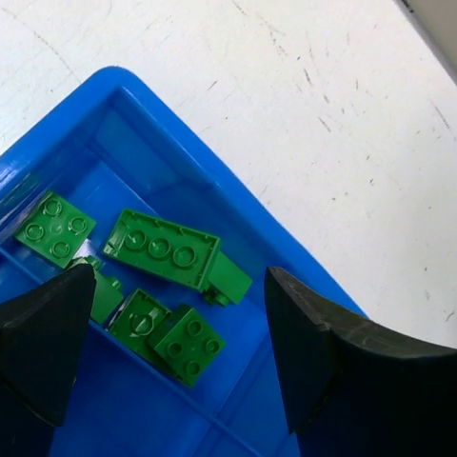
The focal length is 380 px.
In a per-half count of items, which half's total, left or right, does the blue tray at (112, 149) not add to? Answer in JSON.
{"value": "right"}
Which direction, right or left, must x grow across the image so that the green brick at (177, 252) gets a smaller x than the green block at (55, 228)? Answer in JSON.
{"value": "left"}
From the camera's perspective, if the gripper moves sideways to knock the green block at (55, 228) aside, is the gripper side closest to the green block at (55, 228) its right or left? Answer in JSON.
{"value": "left"}
